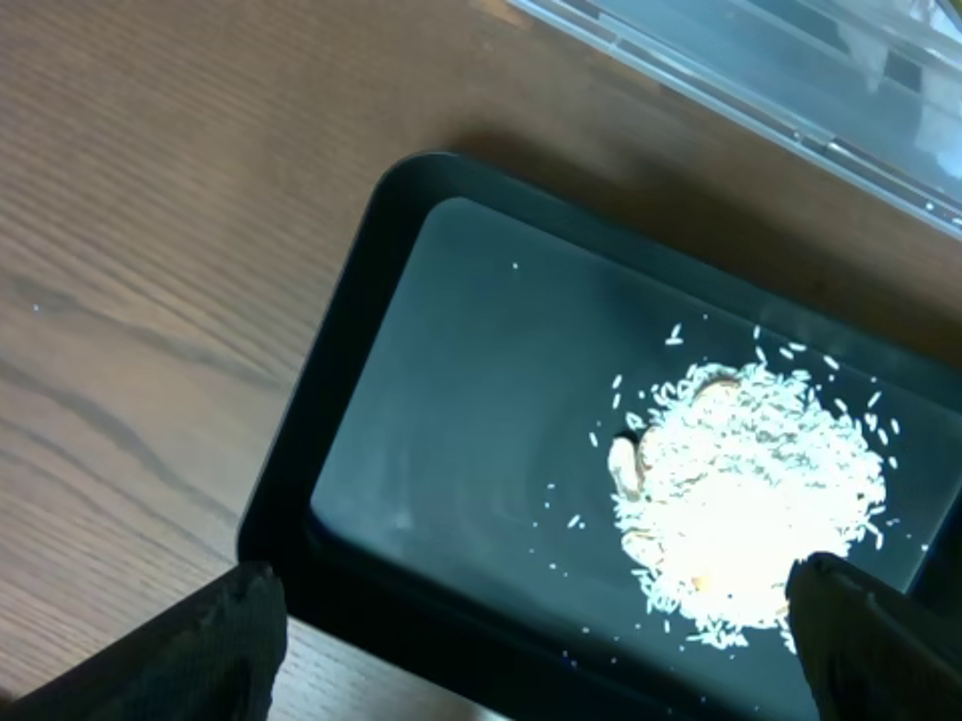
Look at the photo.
<question>In this picture, the black tray seen at (425, 381) is left of the gripper or right?
A. right
B. left</question>
<answer>B</answer>
<question>how far forward along the gripper's pointing direction is the black tray seen at (425, 381) relative to the finger tips
A. 31.8 cm
B. 17.6 cm</question>
<answer>B</answer>
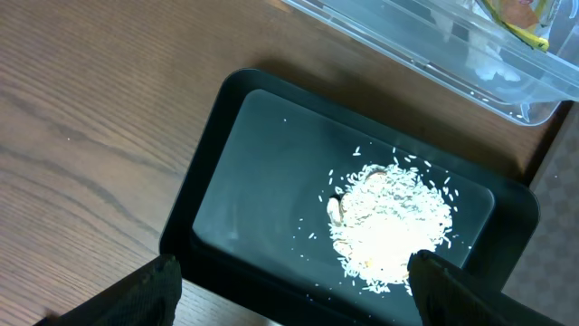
<question>In this picture, the black tray seen at (263, 182) is left of the gripper or right?
A. left
B. right</question>
<answer>A</answer>
<question>how far forward along the gripper's pointing direction is the black tray seen at (263, 182) relative to the finger tips
A. 17.2 cm
B. 10.7 cm</question>
<answer>A</answer>
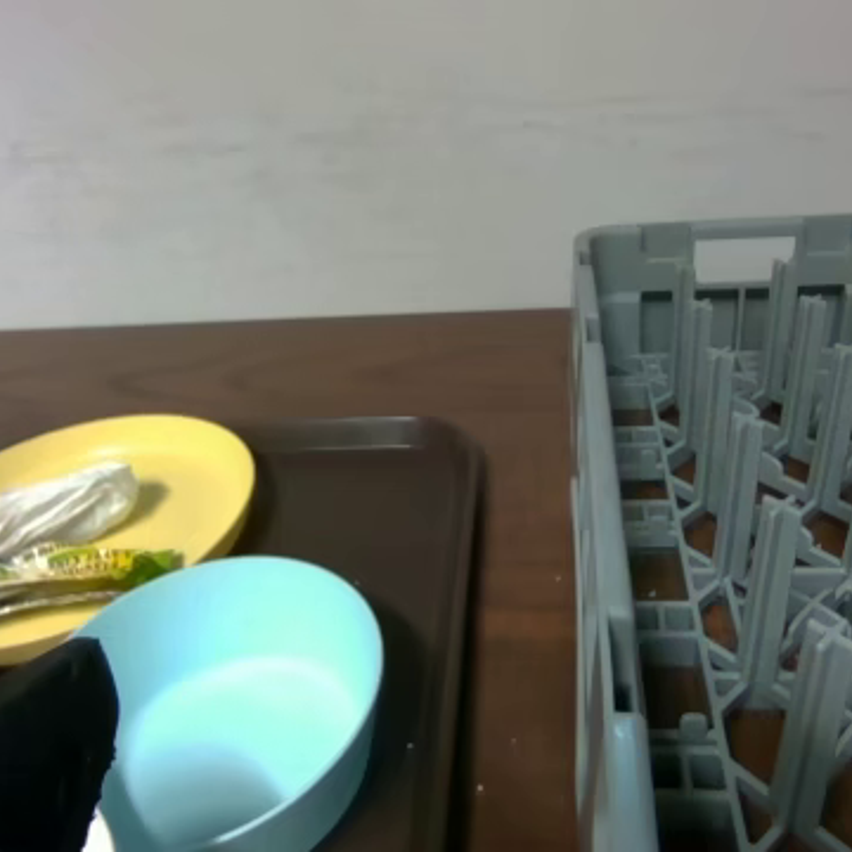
<question>In this picture, the blue bowl seen at (240, 687) is left of the gripper or right?
A. left
B. right</question>
<answer>A</answer>
<question>how far forward along the gripper's pointing direction is the blue bowl seen at (240, 687) relative to the finger tips
A. 10.2 cm
B. 15.3 cm</question>
<answer>B</answer>
